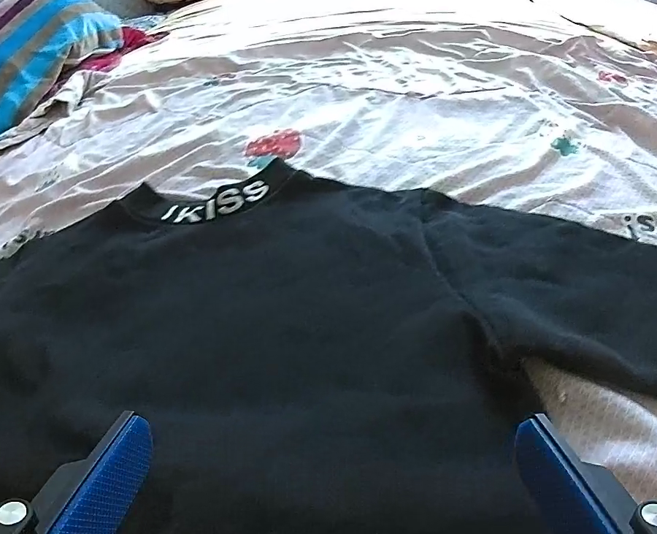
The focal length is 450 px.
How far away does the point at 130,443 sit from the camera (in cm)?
9.7

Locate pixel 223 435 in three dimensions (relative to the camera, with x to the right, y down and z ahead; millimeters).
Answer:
(-52, 82, 204)

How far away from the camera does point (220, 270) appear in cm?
30.2

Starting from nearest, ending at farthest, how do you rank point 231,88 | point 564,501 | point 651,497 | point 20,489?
1. point 564,501
2. point 651,497
3. point 20,489
4. point 231,88

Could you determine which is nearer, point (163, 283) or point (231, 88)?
point (163, 283)

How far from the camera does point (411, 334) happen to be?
23.7cm

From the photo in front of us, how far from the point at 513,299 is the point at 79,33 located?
1.018 metres

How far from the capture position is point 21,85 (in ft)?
2.184

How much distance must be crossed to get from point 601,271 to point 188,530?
28.0cm

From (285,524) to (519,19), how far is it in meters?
1.022

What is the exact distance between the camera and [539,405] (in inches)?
7.45

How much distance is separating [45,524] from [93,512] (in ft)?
0.045

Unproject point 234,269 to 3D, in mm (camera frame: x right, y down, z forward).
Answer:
(-64, 1, 301)

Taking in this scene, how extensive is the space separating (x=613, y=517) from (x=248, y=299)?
241 millimetres

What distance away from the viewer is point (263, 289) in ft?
0.926

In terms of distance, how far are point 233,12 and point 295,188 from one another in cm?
112.8

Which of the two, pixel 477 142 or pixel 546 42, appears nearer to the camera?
pixel 477 142

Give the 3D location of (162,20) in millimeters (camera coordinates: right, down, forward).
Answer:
(-598, -900, 1365)

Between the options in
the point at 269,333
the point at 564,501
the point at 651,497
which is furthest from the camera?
the point at 269,333

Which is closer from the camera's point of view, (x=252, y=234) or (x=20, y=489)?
(x=20, y=489)

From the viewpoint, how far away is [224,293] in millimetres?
285

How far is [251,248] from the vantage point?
314mm

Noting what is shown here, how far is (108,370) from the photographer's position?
0.249 m
